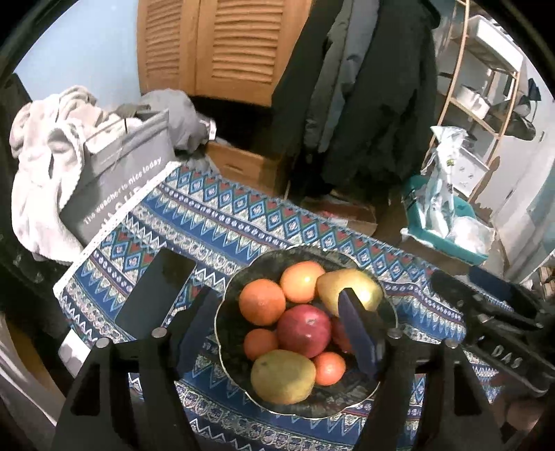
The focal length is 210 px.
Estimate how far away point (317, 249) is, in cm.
32.3
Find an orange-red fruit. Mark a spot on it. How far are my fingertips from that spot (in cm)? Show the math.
Where the fingertips would meet: pixel (275, 289), depth ~ 13.1 cm
Orange-red fruit: pixel (261, 298), depth ~ 25.6 cm
Forward = object depth - fingertip depth = 25.6 - 13.1 = 12.5 cm
Right of the fingertips ~ -1.8 cm
Down from the fingertips ~ 4.5 cm
Total distance = sqrt(forward**2 + right**2 + down**2) = sqrt(12.5**2 + (-1.8)**2 + 4.5**2) = 13.4 cm
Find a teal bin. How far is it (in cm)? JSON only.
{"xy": [411, 205], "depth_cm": 53.7}
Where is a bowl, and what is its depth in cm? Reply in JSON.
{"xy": [326, 401], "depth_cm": 21.6}
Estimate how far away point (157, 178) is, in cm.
40.9
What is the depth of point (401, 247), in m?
0.548
